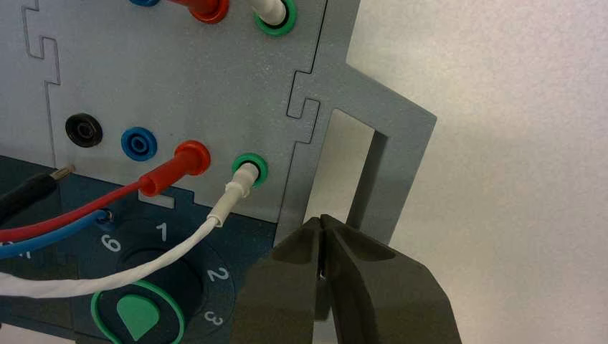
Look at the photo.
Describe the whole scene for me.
A grey and dark blue panel with coloured sockets, cables and a numbered dial sits on a pale, shiny surface. The dark jaws of a gripper reach in from the bottom of the view.
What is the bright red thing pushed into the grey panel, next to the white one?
It is a plug on the end of a red cable.
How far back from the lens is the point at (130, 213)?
About 13.4 centimeters
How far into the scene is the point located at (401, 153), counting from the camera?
About 11.7 centimeters
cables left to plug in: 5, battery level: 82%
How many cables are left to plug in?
5 cables
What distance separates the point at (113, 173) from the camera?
About 12.7 centimeters
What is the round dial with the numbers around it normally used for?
It is normally turned by hand to choose a setting.
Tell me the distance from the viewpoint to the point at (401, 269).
About 8.2 centimeters
